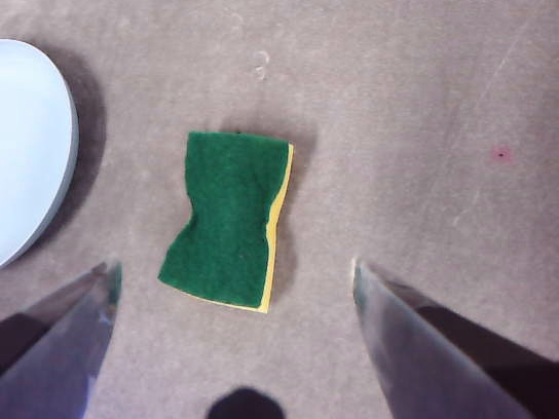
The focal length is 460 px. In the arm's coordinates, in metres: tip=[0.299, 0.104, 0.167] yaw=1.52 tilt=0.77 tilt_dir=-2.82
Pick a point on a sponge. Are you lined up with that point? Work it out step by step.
Sponge: at (236, 279)
Where the gripper would land, going straight down: (322, 307)
Error right in the picture ≈ -0.042 m
Error up in the picture ≈ 0.013 m
Picture right, in the arm's axes = (cos(yaw), sin(yaw)) = (cos(1.52), sin(1.52)) = (0.051, 0.999)
Picture up, in the arm's axes = (-sin(yaw), cos(yaw)) = (-0.999, 0.051)
Move = error right × picture right + error up × picture up = -0.042 × (0.051, 0.999) + 0.013 × (-0.999, 0.051) = (-0.015, -0.041) m
New position = tip + move = (0.299, 0.104) + (-0.015, -0.041) = (0.284, 0.063) m
Distance to move = √((-0.015)² + (-0.041)²) = 0.044 m
Lined up (within 0.02 m)? 0.044 ≥ 0.02, so no
